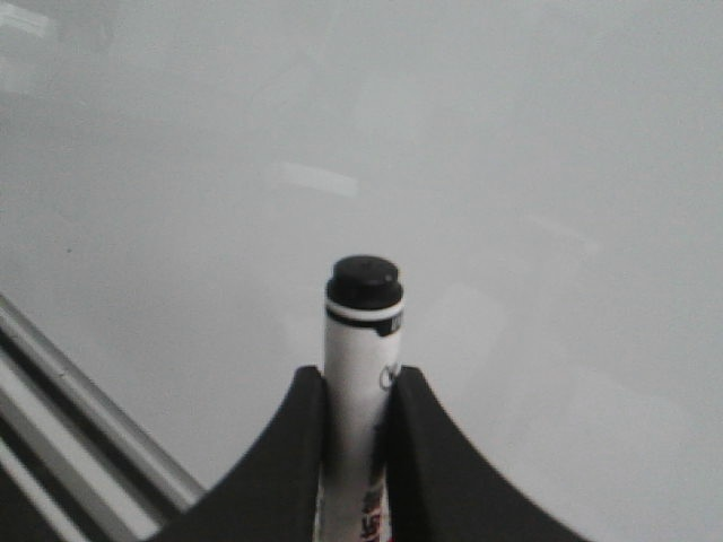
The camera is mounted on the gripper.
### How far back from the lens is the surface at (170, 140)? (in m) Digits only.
0.285

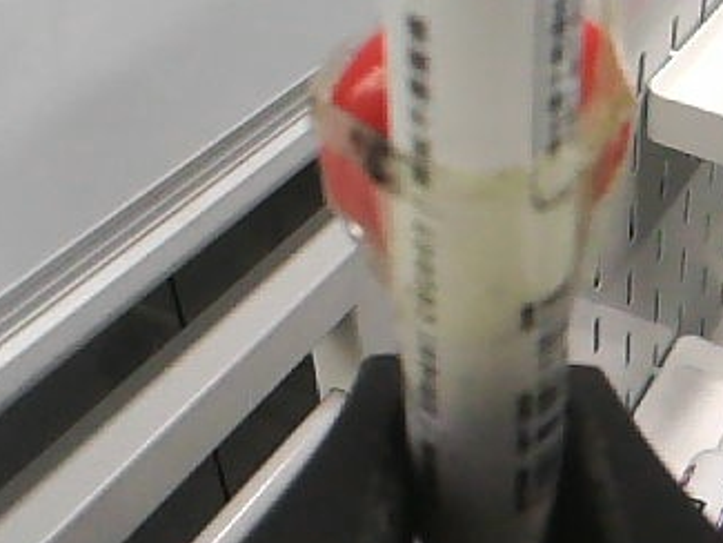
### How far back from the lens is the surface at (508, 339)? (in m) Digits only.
0.096

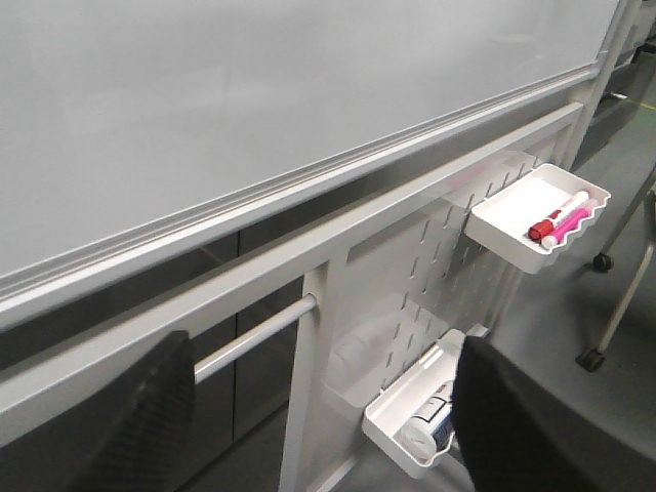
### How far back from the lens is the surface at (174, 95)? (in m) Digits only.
0.186

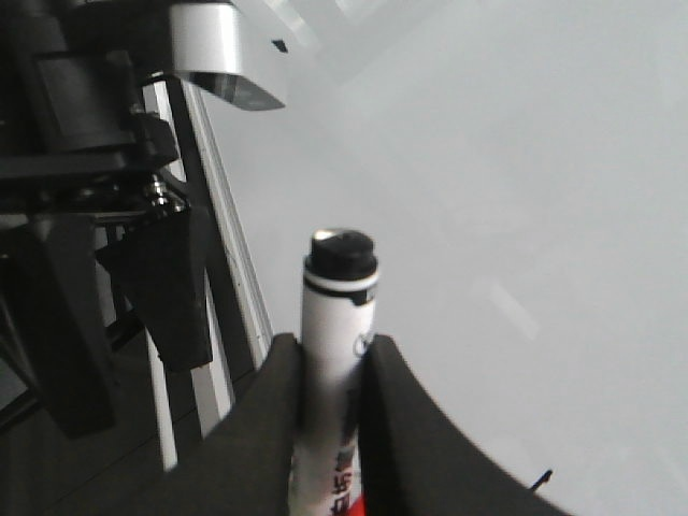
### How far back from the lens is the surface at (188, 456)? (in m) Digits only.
0.074

